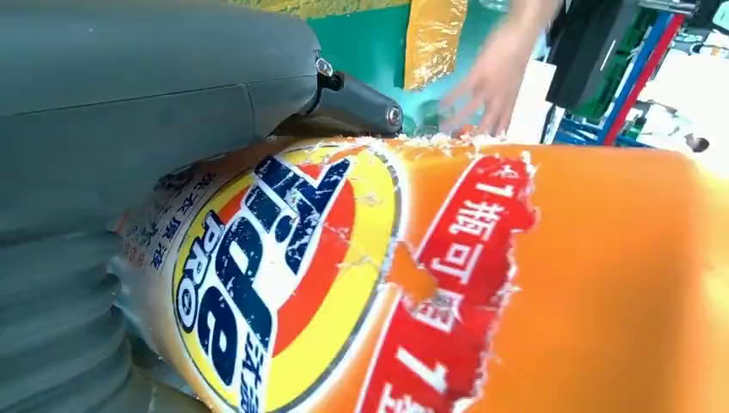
Query: Estimate how far from the lens point <366, 40> is. A rough figure will do.
Result: 345 millimetres
